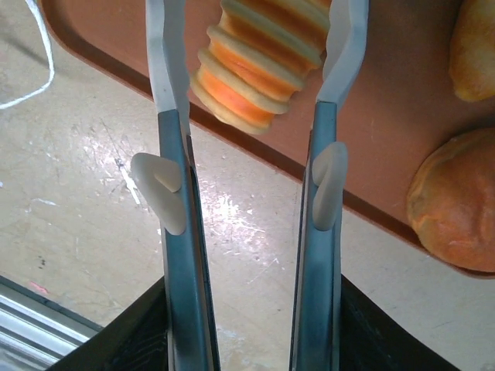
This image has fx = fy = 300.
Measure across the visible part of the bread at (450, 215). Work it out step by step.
Physical size ≈ 8.0 cm
Edge pixels: (450, 140), (450, 263)
Size in the image = 263 − 140 = 123 px
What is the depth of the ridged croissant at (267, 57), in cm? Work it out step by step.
Physical size ≈ 5.8 cm
Edge pixels: (207, 33), (307, 74)
Size in the image = √((307 − 207)² + (74 − 33)²) = 108 px
Distance from the camera = focal length × physical size / size in the image = 300 × 5.8 / 108 = 16.1 cm
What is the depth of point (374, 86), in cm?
19.4
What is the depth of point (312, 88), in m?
0.198
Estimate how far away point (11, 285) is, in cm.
28.1
